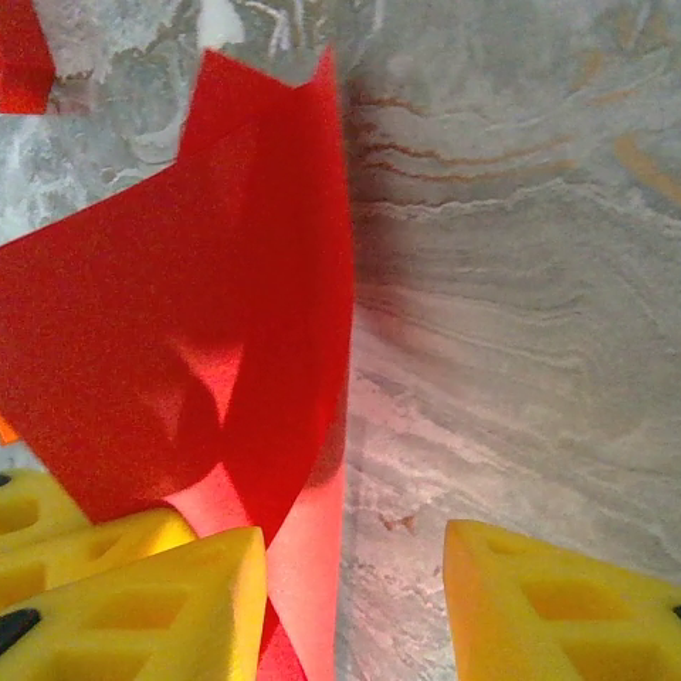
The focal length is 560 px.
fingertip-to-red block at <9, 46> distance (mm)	236
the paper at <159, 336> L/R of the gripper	left
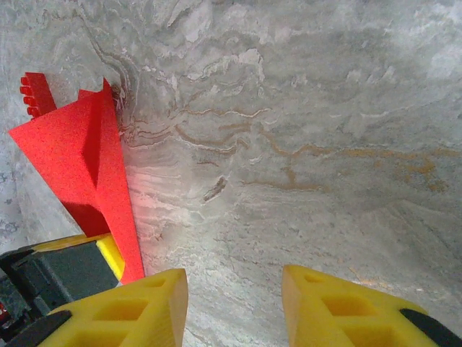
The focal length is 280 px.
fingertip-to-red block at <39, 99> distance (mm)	348
